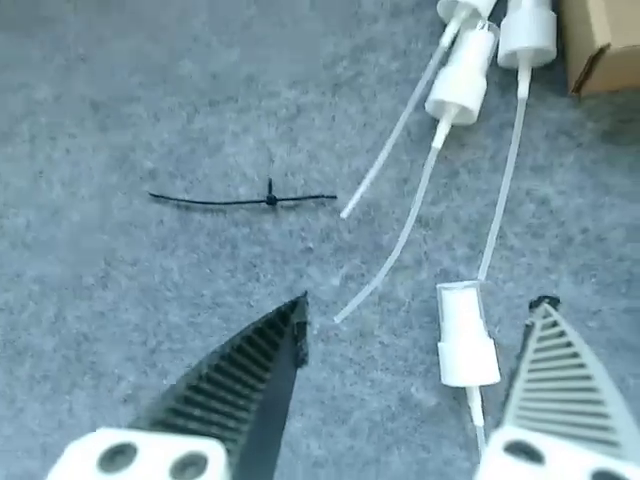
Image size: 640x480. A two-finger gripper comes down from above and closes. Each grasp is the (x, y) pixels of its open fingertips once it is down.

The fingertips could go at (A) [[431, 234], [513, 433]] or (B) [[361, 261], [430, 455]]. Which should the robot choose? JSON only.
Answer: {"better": "A", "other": "misses"}

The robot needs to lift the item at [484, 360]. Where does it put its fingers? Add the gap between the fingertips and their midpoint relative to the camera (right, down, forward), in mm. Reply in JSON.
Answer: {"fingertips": [[409, 335], [516, 323]], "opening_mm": 44, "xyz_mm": [61, 39, 194]}

